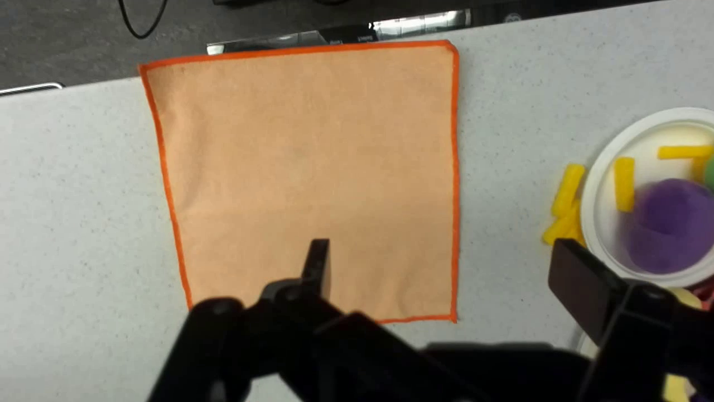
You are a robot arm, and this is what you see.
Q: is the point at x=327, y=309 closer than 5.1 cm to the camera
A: no
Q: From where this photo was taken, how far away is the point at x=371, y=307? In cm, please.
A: It's about 43.0 cm away.
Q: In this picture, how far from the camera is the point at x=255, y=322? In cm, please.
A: Depth: 11.2 cm.
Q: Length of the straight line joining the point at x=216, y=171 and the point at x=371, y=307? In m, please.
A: Looks like 0.209 m.
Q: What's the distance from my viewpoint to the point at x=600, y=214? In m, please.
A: Roughly 0.402 m from the viewpoint.
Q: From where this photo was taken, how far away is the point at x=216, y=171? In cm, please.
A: Roughly 38.7 cm.
